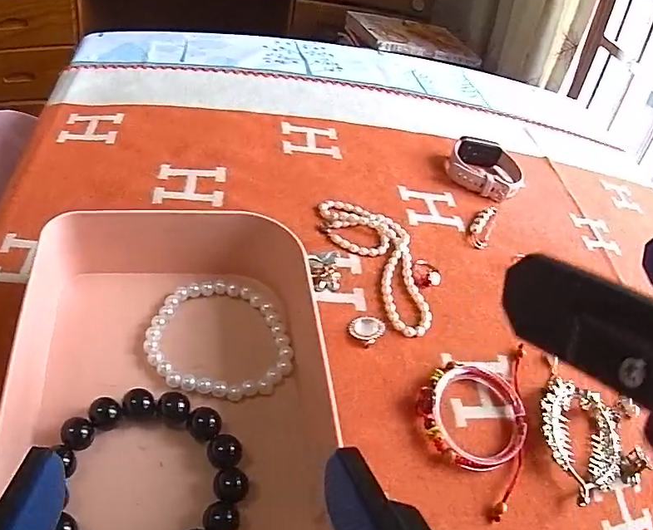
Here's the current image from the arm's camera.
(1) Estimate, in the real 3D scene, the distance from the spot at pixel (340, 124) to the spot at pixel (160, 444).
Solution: 31.8 cm
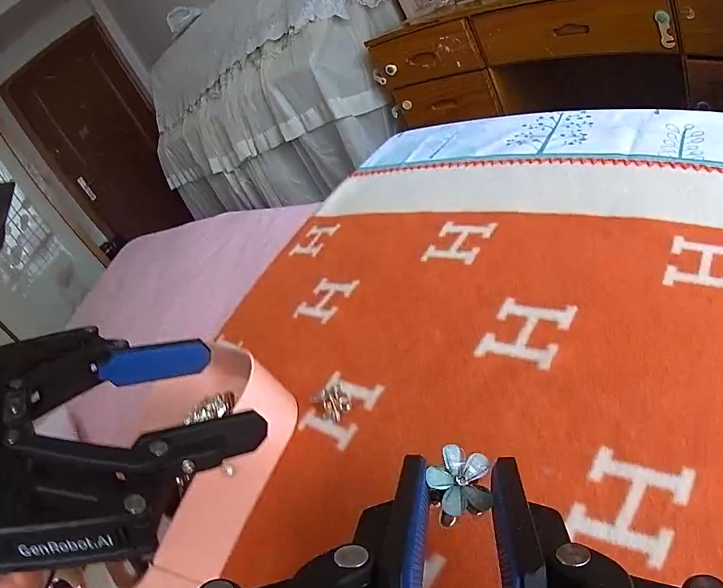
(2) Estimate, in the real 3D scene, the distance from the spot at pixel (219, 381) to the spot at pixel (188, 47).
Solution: 205.0 cm
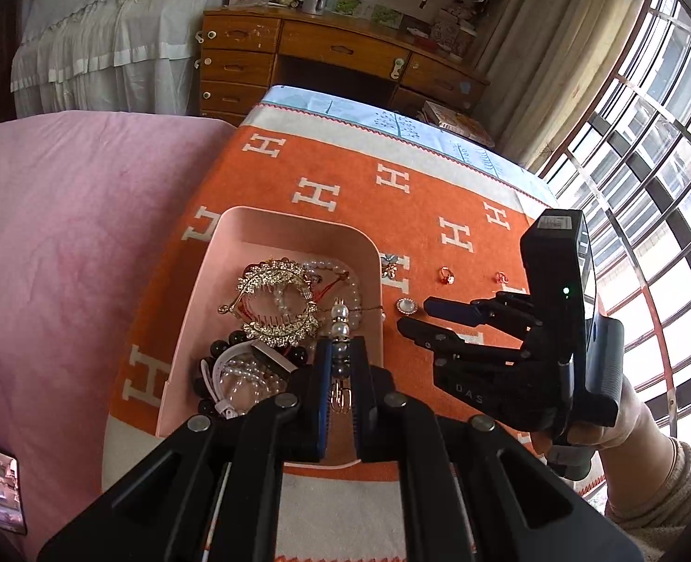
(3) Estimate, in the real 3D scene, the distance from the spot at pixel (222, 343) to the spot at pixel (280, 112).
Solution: 36.3 cm
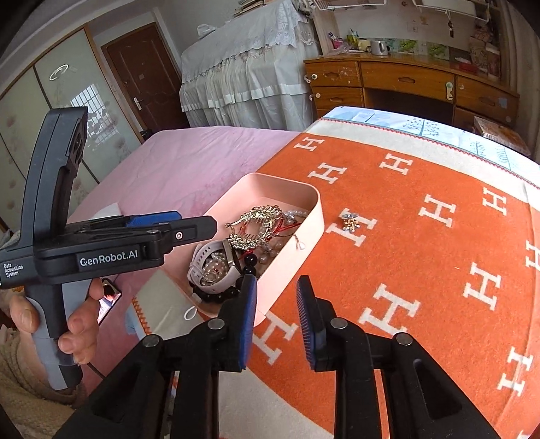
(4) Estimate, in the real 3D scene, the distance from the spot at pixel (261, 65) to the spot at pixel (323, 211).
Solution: 132.7 cm
